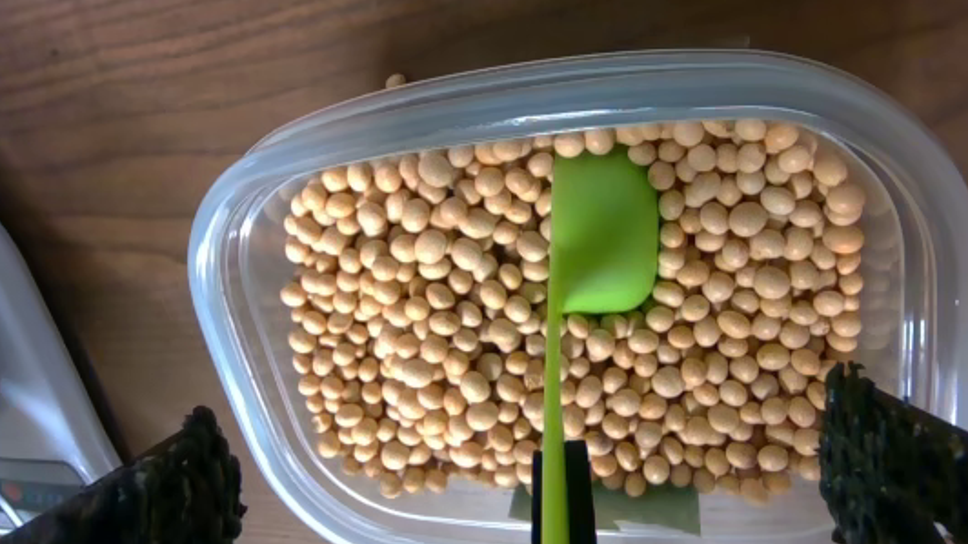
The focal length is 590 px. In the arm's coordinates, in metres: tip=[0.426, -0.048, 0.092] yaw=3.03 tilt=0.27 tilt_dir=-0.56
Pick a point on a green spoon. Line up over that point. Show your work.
Green spoon: at (606, 242)
Where the gripper would land: (558, 319)
Offset right in the image ≈ 0.011 m
Offset up in the image ≈ 0.021 m
Image right, in the arm's axes = (cos(yaw), sin(yaw)) = (cos(3.03), sin(3.03)) = (-0.994, 0.111)
Image up, in the arm's axes = (-sin(yaw), cos(yaw)) = (-0.111, -0.994)
Move = offset right × image right + offset up × image up = 0.011 × (-0.994, 0.111) + 0.021 × (-0.111, -0.994) = (-0.013, -0.020) m
Target = tip + move = (0.426, -0.048) + (-0.013, -0.020) = (0.413, -0.068) m
Length of the move = √((-0.013)² + (-0.020)²) = 0.024 m
Lined up before moving (within 0.02 m)? 0.024 ≥ 0.02, so no
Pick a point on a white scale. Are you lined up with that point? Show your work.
White scale: at (20, 446)
Where the gripper would land: (558, 319)
Offset right in the image ≈ -0.254 m
Offset up in the image ≈ -0.112 m
Image right, in the arm's axes = (cos(yaw), sin(yaw)) = (cos(3.03), sin(3.03)) = (-0.994, 0.111)
Image up, in the arm's axes = (-sin(yaw), cos(yaw)) = (-0.111, -0.994)
Move = offset right × image right + offset up × image up = -0.254 × (-0.994, 0.111) + (-0.112) × (-0.111, -0.994) = (0.265, 0.083) m
Target = tip + move = (0.426, -0.048) + (0.265, 0.083) = (0.691, 0.035) m
Length of the move = √(0.265² + 0.083²) = 0.278 m
Lined up (within 0.02 m)? 0.278 ≥ 0.02, so no
